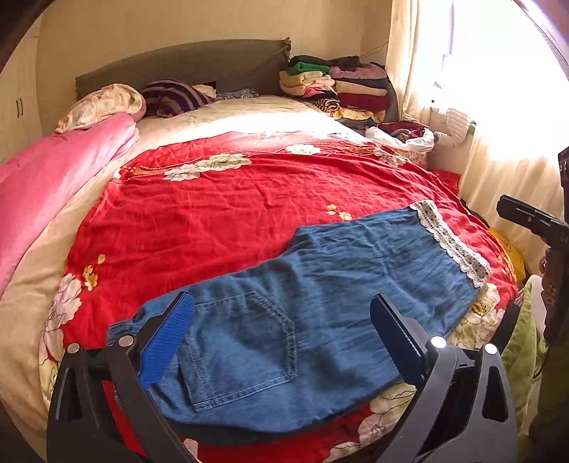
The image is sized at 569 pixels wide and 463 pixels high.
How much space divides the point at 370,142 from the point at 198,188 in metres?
0.659

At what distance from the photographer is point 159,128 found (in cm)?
89.0

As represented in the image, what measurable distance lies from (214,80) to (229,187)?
5.764 feet

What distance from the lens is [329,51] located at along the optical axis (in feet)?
5.283

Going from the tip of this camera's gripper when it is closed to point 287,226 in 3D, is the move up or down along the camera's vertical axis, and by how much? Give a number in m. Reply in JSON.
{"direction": "up", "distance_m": 0.046}

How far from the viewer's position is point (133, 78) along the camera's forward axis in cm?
119.0

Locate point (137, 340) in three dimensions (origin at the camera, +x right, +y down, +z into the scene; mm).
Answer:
(-56, 41, 63)

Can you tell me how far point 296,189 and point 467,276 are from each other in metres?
0.349

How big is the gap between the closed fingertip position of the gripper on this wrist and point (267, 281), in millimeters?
103

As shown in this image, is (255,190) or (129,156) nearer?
(255,190)

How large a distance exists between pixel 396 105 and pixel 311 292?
194.9 cm

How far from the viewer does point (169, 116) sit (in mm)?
1076

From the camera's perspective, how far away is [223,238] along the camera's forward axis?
30.2cm

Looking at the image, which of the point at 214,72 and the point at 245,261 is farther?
the point at 214,72

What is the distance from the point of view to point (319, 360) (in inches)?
7.27

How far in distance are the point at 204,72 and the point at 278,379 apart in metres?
2.112

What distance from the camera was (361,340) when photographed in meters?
0.199

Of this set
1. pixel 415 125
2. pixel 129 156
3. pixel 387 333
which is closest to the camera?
pixel 387 333

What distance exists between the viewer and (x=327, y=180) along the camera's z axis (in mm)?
450

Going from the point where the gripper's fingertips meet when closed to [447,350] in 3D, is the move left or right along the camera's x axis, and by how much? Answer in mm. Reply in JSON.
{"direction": "right", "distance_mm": 59}

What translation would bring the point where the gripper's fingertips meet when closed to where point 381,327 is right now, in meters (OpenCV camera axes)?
(0.047, 0.009, -0.041)

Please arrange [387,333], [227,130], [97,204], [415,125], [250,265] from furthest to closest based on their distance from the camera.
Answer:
1. [415,125]
2. [227,130]
3. [97,204]
4. [250,265]
5. [387,333]

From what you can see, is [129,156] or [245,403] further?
[129,156]

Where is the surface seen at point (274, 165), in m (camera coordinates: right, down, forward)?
(-0.019, -0.156, 0.474)

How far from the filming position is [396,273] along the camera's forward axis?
0.864 feet

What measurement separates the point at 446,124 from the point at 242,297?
1.847m

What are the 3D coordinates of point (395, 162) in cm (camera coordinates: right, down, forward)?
(33.0, -20.7, 54.9)
